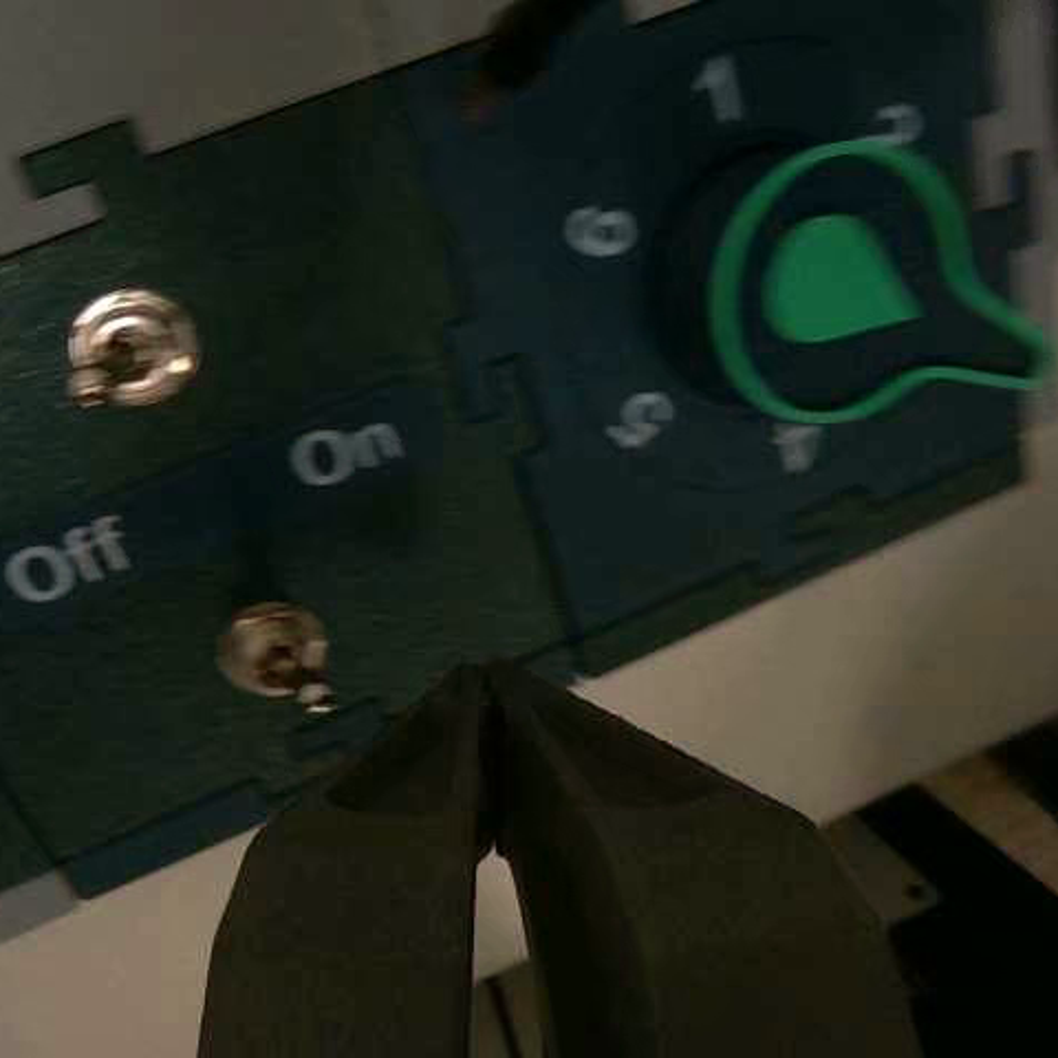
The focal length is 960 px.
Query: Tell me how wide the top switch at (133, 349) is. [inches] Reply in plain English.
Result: It's about 0.7 in across.
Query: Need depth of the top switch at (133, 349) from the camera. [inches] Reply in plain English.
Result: Depth: 5.5 in.
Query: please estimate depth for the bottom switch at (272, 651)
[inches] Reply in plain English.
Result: Roughly 6.3 in from the viewpoint.
